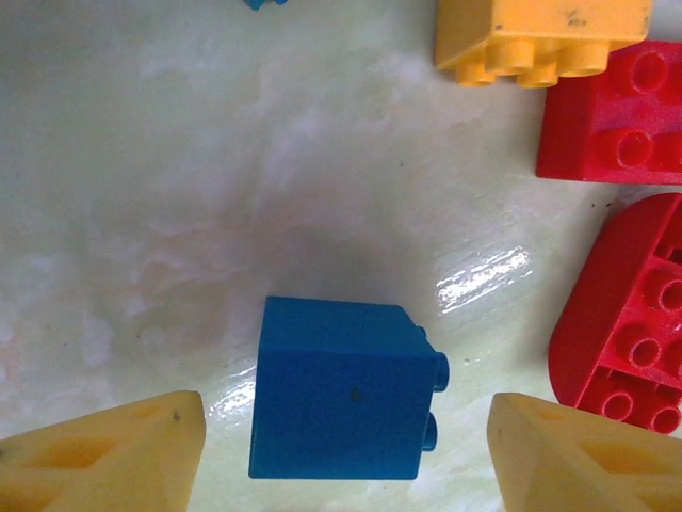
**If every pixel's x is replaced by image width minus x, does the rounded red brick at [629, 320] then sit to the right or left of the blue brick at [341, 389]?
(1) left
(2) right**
1

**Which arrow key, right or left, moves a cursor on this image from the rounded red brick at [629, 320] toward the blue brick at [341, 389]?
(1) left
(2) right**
1

